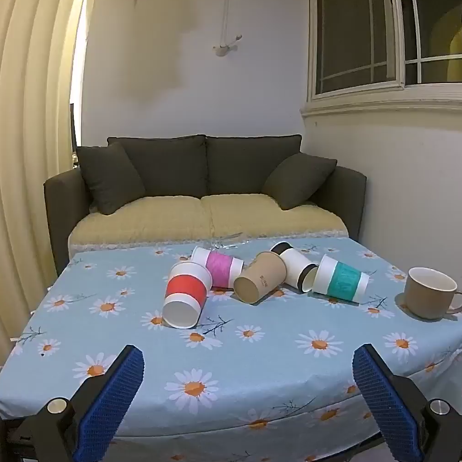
Toward the beige mug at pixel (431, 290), the daisy-print cloth at pixel (249, 392) must move in the image in this vertical direction: up.
Left/right direction to push the daisy-print cloth at pixel (249, 392) to the beige mug: right.
Considering only the image's vertical axis, the way the brown cup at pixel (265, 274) lies from the daisy-print cloth at pixel (249, 392) is up.
If the robot picked up the beige mug, it would carry it to the brown cup by moving it to the left in the frame.
toward the daisy-print cloth at pixel (249, 392), the camera-relative depth direction for the brown cup: closer
